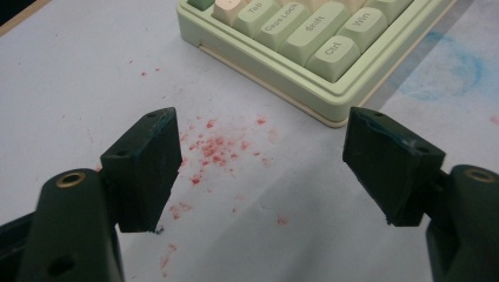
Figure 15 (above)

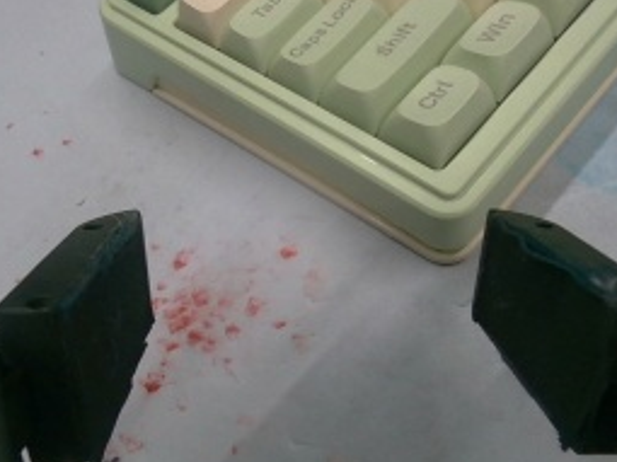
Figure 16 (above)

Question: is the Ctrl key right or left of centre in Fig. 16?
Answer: right

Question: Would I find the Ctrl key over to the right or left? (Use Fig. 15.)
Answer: right

